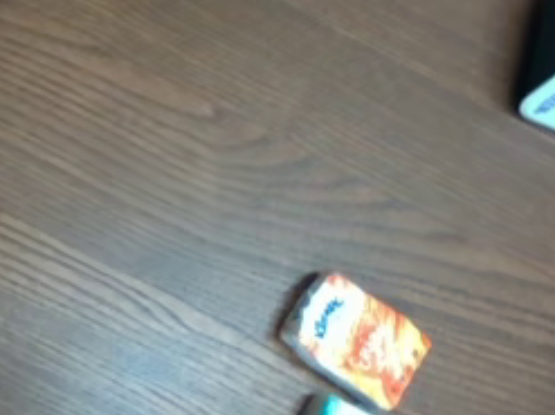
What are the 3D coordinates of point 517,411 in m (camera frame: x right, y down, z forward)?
(0.149, 0.131, 0.500)

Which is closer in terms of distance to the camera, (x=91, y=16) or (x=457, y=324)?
(x=91, y=16)

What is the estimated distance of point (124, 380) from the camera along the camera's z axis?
411 millimetres

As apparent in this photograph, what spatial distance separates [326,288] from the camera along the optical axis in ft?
1.45

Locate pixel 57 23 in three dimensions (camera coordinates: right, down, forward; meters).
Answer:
(-0.136, -0.115, 0.442)

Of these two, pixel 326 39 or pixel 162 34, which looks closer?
pixel 162 34

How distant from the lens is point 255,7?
49.4cm

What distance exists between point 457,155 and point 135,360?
0.840 ft

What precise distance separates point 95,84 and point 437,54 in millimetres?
236

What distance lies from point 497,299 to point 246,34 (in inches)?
9.35

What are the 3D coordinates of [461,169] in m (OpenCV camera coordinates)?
(0.118, -0.024, 0.523)

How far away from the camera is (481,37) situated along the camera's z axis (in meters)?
0.55

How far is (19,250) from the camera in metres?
0.40

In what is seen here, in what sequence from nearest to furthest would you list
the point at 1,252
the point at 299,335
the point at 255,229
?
the point at 1,252 → the point at 299,335 → the point at 255,229

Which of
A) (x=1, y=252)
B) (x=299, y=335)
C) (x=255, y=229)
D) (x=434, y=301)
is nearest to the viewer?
(x=1, y=252)

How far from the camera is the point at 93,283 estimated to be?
0.42m

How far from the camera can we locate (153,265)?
43.2cm

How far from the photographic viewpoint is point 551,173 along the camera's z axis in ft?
1.80

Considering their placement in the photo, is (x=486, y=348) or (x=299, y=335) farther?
(x=486, y=348)

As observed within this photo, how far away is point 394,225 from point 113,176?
0.605ft

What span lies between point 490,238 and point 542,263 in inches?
1.58

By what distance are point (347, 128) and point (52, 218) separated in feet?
0.66

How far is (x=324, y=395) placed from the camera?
0.43 m
